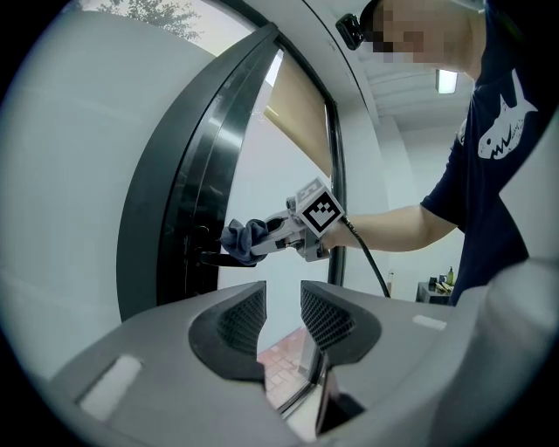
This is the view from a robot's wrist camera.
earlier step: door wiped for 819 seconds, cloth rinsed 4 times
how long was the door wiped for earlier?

it was wiped for 819 seconds.

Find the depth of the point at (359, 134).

It's 34.3 inches away.

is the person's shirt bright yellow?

no, it's dark blue

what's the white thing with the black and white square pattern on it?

it's a hand-held gripper with a marker cube on it.

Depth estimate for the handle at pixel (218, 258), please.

Depth: 8.8 inches.

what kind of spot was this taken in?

by an open door with a dark frame

